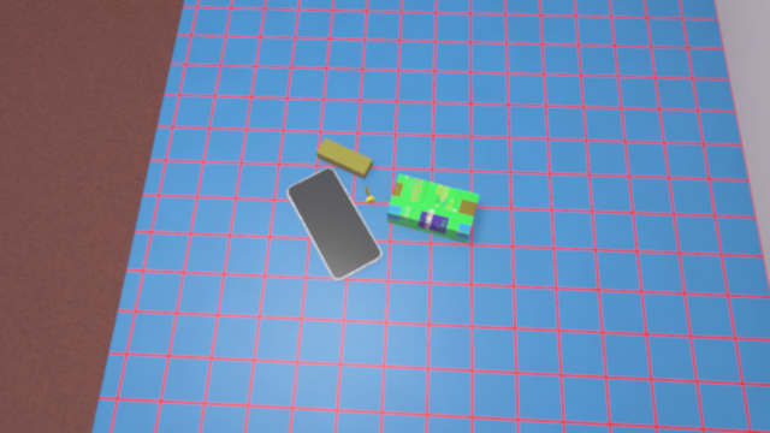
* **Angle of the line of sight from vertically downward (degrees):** 21
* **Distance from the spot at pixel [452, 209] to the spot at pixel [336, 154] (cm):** 18.4
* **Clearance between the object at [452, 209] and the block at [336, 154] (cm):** 4.7
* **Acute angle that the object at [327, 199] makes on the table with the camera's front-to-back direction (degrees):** 26
